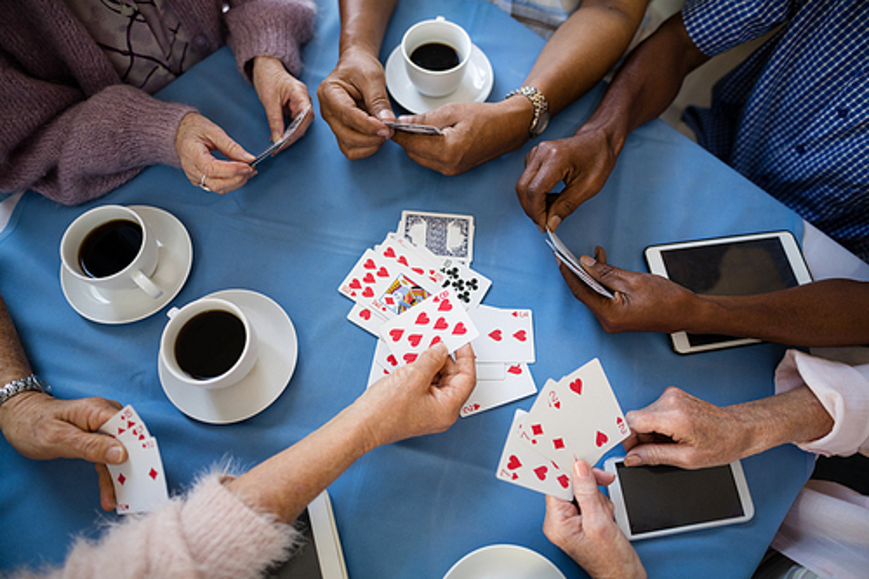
the white tablet computer at (729,273) distance from viewpoint (cm)	58
the white coffee cup at (126,272) distance from viewpoint (cm)	50
the second white coffee cup at (209,343) distance from viewpoint (cm)	50
